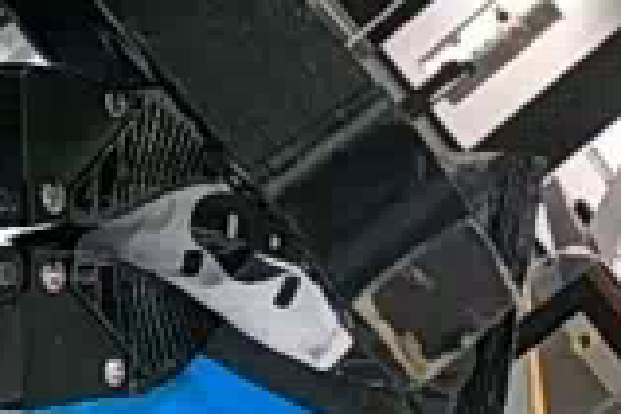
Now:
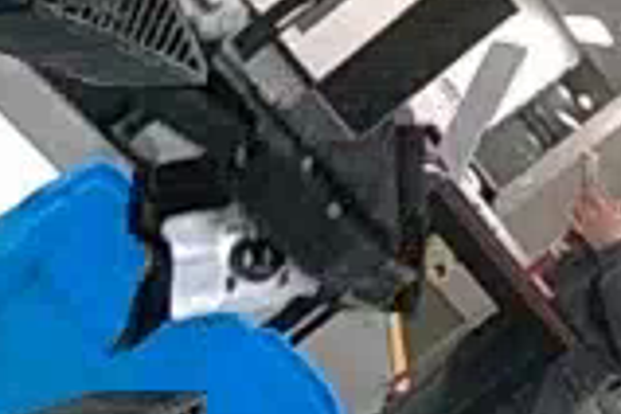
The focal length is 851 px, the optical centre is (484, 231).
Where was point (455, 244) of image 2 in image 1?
[601, 323]
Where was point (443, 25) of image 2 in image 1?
[591, 95]
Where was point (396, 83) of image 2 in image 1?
[543, 153]
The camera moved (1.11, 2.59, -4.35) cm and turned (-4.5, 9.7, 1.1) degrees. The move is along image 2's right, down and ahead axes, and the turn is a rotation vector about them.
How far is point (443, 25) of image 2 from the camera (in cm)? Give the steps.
Match in image 1: (591, 95)
Lens distortion: small
Without the rotation = (591, 95) rotated by (4.5, -9.7, -1.1) degrees = (444, 26)
Shift in x = 444 - 443 = 1 px, too small to triangulate
Depth by eye: about 653.5 cm
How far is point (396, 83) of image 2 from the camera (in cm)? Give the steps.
Match in image 1: (543, 153)
Lens distortion: small
Without the rotation = (543, 153) rotated by (4.5, -9.7, -1.1) degrees = (396, 85)
Shift in y = 85 - 83 = 2 px, too small to triangulate
Depth by eye: about 648.2 cm
